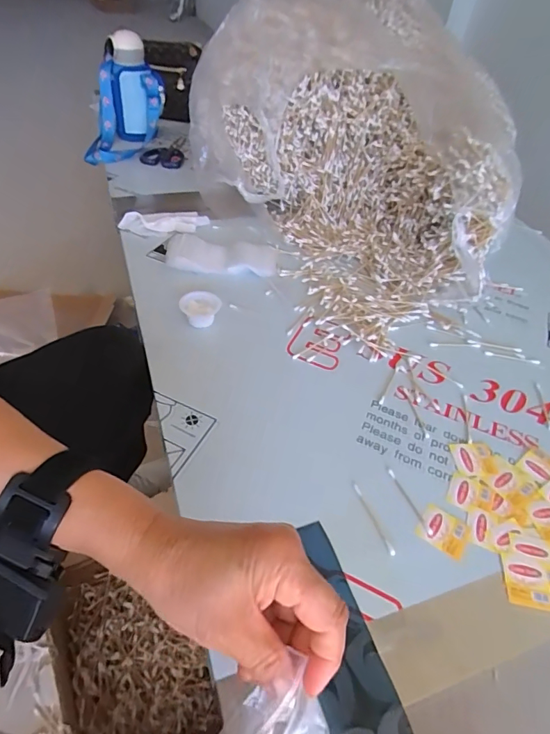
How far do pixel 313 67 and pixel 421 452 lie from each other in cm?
68.1

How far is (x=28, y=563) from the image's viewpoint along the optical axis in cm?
25.7

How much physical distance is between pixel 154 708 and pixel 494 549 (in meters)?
0.514

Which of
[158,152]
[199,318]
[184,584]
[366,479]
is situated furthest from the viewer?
[158,152]

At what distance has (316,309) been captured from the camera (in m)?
0.647

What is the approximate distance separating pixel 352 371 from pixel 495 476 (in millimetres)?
194

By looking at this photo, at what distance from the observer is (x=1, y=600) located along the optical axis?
0.837ft

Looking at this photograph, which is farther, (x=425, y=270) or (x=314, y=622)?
(x=425, y=270)

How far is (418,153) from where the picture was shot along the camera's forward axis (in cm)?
77.4

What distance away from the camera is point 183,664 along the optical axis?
0.683 metres

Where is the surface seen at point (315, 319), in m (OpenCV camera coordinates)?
(0.057, -0.068, 0.632)

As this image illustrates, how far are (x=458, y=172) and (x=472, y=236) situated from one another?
94 mm

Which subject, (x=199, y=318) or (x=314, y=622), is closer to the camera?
(x=314, y=622)

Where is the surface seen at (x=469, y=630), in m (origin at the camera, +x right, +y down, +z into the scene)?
(0.158, 0.213, 0.380)

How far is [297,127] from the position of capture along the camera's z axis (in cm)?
77.9

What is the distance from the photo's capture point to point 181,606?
23.0cm

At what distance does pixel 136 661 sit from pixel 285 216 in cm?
75.6

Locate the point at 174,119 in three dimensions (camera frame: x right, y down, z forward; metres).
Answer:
(-0.256, -0.635, 1.118)

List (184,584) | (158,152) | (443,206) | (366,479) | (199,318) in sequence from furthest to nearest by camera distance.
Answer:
(158,152) > (443,206) > (199,318) > (366,479) > (184,584)

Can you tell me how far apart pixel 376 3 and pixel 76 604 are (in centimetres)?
112.0

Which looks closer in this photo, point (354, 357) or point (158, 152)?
point (354, 357)

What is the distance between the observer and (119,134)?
3.357 feet

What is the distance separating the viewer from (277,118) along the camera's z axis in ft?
2.501
